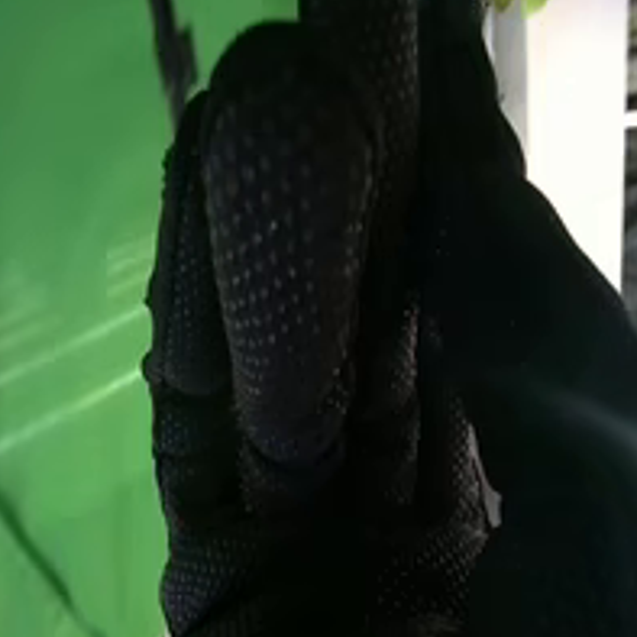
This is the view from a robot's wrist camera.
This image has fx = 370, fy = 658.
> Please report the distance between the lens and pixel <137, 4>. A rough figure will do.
992 mm.
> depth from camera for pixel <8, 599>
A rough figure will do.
1131 mm.
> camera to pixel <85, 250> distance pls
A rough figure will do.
Pixel <85, 250> sits about 1053 mm away.
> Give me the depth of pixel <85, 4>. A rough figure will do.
Close to 954 mm.
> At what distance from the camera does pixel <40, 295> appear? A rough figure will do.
Maybe 1036 mm.
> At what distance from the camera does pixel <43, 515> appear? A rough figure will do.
It's about 1140 mm away.
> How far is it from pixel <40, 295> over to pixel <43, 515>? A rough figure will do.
404 mm or so.
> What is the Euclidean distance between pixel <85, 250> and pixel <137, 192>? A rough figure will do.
They're about 175 mm apart.
